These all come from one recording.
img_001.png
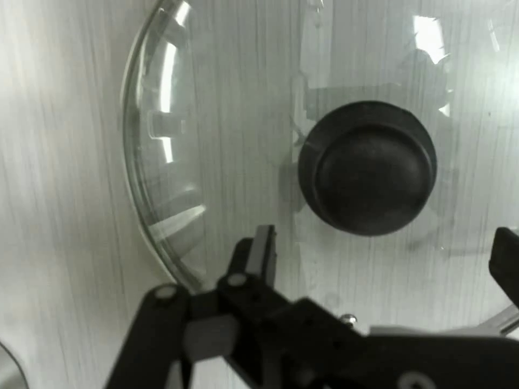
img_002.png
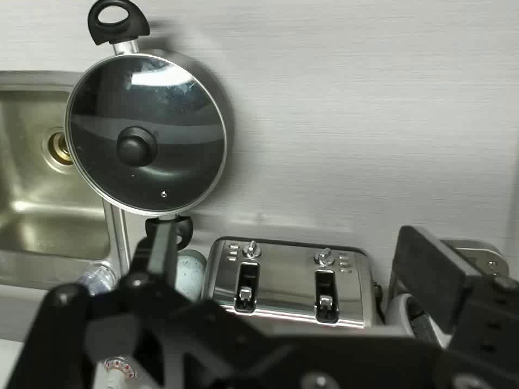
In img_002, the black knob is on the left.
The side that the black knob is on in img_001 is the right.
